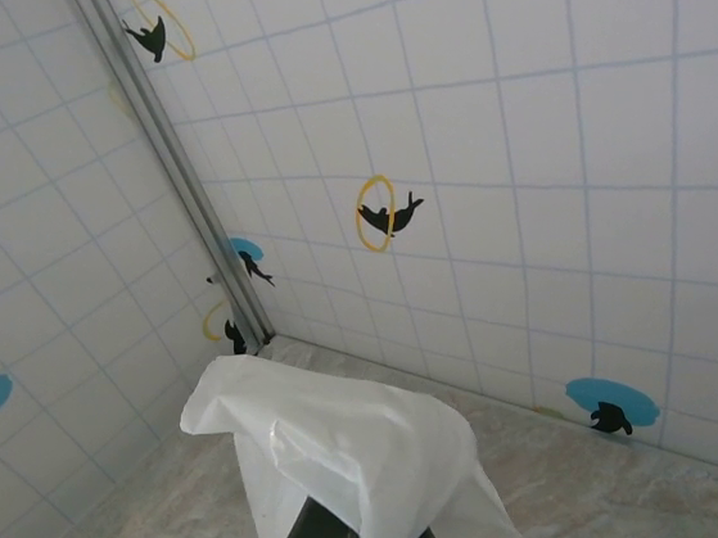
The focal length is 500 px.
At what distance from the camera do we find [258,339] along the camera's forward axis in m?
0.884

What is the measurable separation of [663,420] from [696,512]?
0.284 ft

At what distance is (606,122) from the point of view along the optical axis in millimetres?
369

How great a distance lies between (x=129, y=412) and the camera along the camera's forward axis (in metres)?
0.731

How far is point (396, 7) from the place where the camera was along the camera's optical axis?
41.4 centimetres

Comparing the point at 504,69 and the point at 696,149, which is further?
the point at 504,69

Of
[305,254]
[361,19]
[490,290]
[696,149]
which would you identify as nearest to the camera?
[696,149]

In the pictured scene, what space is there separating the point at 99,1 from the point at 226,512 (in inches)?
25.19

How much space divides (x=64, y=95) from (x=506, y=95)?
0.541 meters

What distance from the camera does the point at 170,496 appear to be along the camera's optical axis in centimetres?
62.3

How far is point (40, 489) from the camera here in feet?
2.122

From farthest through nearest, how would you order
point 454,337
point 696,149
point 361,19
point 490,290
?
1. point 454,337
2. point 490,290
3. point 361,19
4. point 696,149

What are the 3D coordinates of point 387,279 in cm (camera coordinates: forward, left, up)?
(62.2, -3.4, -1.3)

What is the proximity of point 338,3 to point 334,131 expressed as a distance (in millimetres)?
126

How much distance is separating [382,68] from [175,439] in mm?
572

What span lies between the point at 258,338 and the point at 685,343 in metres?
0.645

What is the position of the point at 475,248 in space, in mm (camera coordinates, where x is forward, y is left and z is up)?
(510, -117, 20)

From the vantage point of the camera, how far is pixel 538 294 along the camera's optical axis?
0.496m

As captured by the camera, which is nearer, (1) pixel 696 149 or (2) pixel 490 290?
(1) pixel 696 149

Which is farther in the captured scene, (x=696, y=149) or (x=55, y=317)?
(x=55, y=317)

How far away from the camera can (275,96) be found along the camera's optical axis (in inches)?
21.80

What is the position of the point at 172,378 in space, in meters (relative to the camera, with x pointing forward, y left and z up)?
(0.782, 0.294, -0.173)

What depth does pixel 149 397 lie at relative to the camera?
2.473 feet
